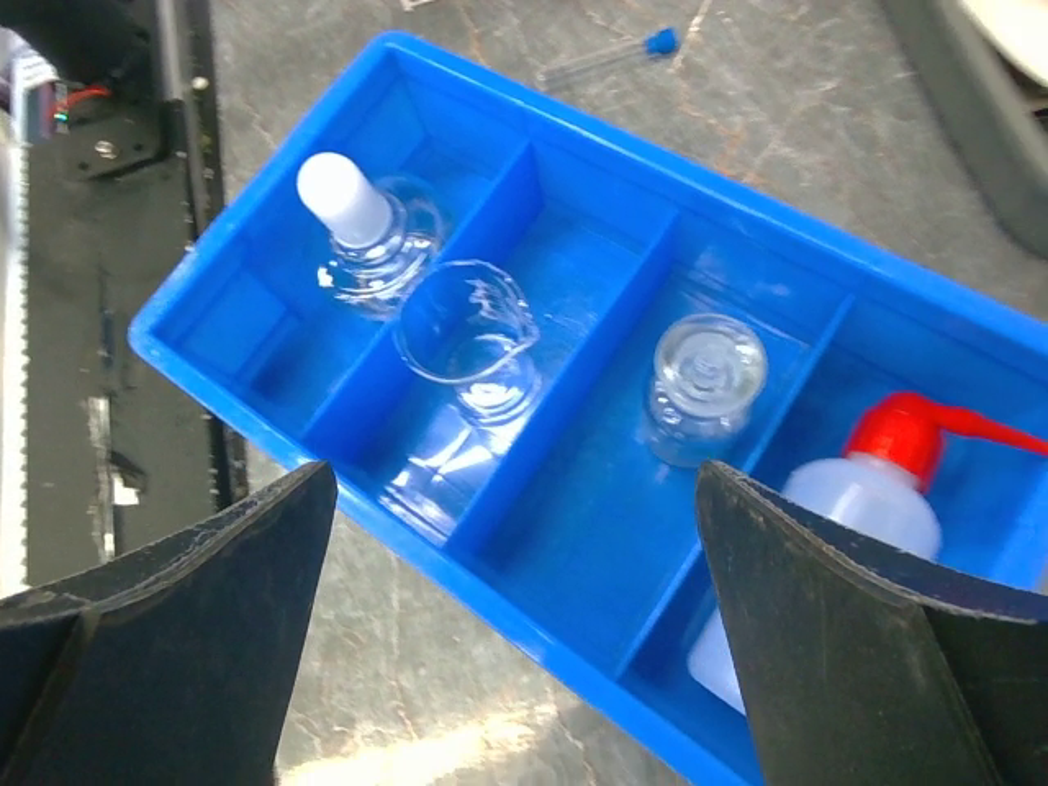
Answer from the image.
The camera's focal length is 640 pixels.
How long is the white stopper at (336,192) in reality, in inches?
2 in

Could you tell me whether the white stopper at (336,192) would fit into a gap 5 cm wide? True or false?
True

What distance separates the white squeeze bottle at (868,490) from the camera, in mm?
243 mm

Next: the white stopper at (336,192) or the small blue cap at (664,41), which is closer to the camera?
The white stopper

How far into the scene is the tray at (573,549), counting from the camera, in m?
0.30 m

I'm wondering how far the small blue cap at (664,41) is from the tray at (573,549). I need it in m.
0.30 m

